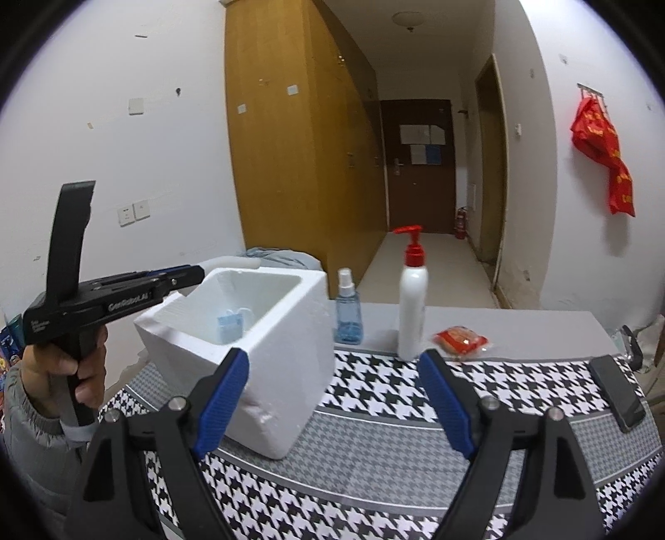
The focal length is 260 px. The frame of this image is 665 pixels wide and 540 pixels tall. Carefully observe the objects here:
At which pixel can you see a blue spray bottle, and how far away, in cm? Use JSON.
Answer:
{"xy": [347, 312], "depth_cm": 40.7}

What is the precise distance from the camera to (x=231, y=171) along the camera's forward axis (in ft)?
4.756

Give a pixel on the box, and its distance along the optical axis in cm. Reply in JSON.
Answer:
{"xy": [291, 357], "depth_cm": 24.0}

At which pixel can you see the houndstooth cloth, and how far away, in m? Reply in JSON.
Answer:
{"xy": [416, 457], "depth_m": 0.223}

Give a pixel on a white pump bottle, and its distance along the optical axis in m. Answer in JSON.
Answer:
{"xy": [412, 308], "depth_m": 0.330}

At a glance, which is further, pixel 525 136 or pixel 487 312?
pixel 525 136

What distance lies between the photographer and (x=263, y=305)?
13.61 inches

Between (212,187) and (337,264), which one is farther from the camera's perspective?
(337,264)

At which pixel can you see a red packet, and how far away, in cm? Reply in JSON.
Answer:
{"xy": [459, 339], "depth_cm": 36.3}

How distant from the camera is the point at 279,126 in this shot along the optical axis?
1236mm

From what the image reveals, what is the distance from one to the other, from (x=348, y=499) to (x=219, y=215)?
60.91 inches

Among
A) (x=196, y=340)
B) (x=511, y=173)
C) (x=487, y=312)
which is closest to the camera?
(x=196, y=340)

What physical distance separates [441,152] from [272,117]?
2795 millimetres

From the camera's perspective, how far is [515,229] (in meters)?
1.448

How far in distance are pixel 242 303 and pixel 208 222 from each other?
3.935 ft

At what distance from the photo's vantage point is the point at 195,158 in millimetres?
1151

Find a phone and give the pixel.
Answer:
(617, 393)

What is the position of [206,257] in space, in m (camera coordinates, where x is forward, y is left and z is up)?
(1.348, 0.732, 0.146)

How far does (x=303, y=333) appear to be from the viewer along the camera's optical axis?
26.0 cm

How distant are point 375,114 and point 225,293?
3.323m

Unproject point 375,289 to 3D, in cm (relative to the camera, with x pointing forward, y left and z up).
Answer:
(221.6, -37.7, -6.1)

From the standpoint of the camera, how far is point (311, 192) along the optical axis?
4.481ft

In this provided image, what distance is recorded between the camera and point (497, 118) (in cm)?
174.2
